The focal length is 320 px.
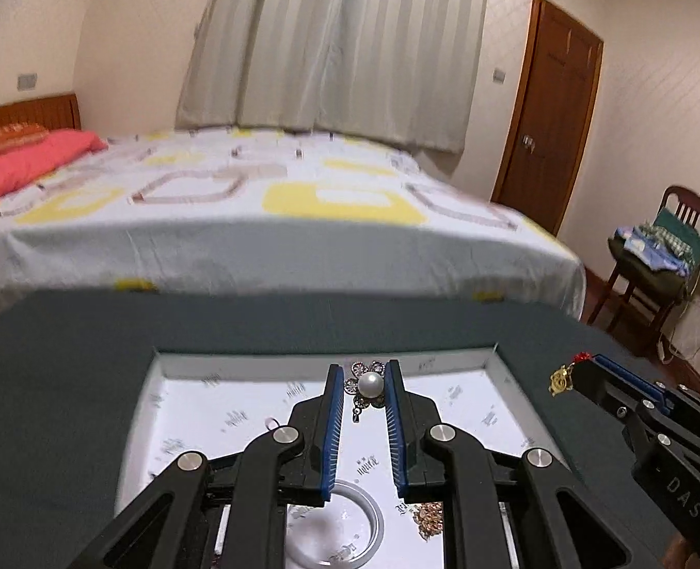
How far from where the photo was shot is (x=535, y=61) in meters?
1.465

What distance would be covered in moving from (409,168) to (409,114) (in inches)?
27.18

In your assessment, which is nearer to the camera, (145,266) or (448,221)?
(145,266)

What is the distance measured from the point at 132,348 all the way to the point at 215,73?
5.451ft

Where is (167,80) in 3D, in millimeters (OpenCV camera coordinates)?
(-1062, -1178, 1311)

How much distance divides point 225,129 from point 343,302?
1.554 m

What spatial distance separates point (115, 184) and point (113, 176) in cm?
9.9

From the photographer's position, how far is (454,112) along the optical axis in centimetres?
162.5

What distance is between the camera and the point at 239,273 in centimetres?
42.2

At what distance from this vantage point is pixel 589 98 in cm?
161.7

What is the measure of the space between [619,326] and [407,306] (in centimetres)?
189.3

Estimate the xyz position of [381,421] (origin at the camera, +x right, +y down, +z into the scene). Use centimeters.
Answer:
(2.6, 11.3, 24.5)

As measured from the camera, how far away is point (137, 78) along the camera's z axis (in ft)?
4.092

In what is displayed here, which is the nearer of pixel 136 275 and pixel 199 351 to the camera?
pixel 199 351

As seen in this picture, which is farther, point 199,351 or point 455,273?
point 455,273

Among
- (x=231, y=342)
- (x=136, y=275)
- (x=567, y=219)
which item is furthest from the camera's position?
(x=567, y=219)

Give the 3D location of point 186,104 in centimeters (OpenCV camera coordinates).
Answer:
(-92.3, -100.8, 138.2)

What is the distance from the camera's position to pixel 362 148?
1.376m

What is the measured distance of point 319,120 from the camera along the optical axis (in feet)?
5.164

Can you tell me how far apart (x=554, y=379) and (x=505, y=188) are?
2.200 meters

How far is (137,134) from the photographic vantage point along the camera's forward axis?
142.7 centimetres

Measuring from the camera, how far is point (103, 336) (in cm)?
28.5

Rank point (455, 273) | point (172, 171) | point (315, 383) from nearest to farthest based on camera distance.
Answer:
point (315, 383) → point (455, 273) → point (172, 171)
